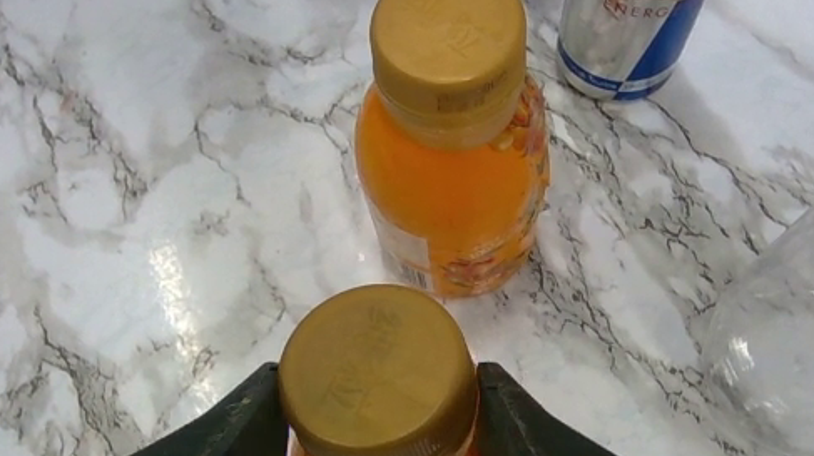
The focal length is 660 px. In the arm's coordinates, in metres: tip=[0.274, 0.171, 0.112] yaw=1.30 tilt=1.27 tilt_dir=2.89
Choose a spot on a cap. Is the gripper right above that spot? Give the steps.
Cap: pixel (376, 373)
Spot straight below the gripper: (382, 380)
Offset right in the picture ≈ 0.001 m
Offset up in the picture ≈ -0.005 m
Picture right, in the arm's axes = (cos(yaw), sin(yaw)) = (cos(1.30), sin(1.30)) = (0.267, 0.964)
Picture up, in the arm's axes = (-sin(yaw), cos(yaw)) = (-0.964, 0.267)
Move = offset right * picture right + offset up * picture up = 0.001 * (0.267, 0.964) + (-0.005) * (-0.964, 0.267) = (0.005, 0.000) m
Goal = tip + move = (0.274, 0.171) + (0.005, 0.000) = (0.279, 0.171) m
Length of the move = sqrt(0.005^2 + 0.000^2) = 0.005 m
Lined up (within 0.02 m)? 0.005 < 0.02, so yes
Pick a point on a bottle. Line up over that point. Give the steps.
Bottle: pixel (450, 124)
Spot straight below the gripper: (382, 380)
Offset right in the picture ≈ 0.017 m
Offset up in the picture ≈ 0.065 m
Picture right, in the arm's axes = (cos(yaw), sin(yaw)) = (cos(1.30), sin(1.30)) = (0.267, 0.964)
Picture up, in the arm's axes = (-sin(yaw), cos(yaw)) = (-0.964, 0.267)
Move = offset right * picture right + offset up * picture up = 0.017 * (0.267, 0.964) + 0.065 * (-0.964, 0.267) = (-0.058, 0.034) m
Goal = tip + move = (0.274, 0.171) + (-0.058, 0.034) = (0.216, 0.205) m
Length of the move = sqrt((-0.058)^2 + 0.034^2) = 0.067 m
Lined up to begin with (within 0.02 m)? 0.067 >= 0.02, so no
